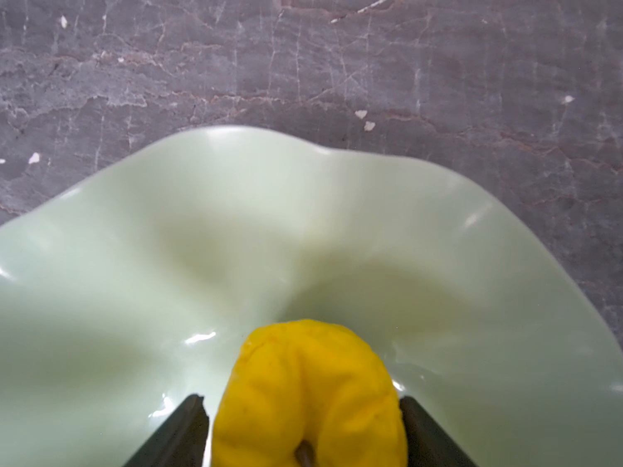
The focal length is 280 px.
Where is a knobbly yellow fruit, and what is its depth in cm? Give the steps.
Pixel: (309, 388)
Endpoints: (218, 409), (399, 409)
Span in pixels = 399 - 218 = 181 px
Actual span: about 5.2 cm
Distance from the camera = focal length * actual span / span in pixels = 280 * 5.2 / 181 = 8.0 cm
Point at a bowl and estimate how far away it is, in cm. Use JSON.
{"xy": [96, 314], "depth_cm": 10.2}
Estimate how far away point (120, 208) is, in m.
0.081
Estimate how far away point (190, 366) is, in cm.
12.9
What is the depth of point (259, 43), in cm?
14.5
